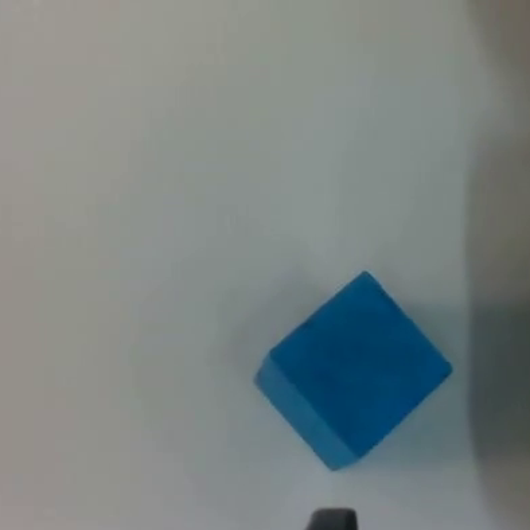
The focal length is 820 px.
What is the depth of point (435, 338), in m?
0.35
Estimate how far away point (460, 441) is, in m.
0.34
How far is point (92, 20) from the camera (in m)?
0.35
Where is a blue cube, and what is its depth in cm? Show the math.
Pixel: (355, 369)
Edge pixels: (305, 320), (397, 425)
Span in the image = √((397 − 305)² + (425 − 320)²) = 140 px
Physical span ≈ 4.9 cm
Depth = focal length × physical span ÷ span in the image = 820 × 4.9 ÷ 140 = 28.7 cm
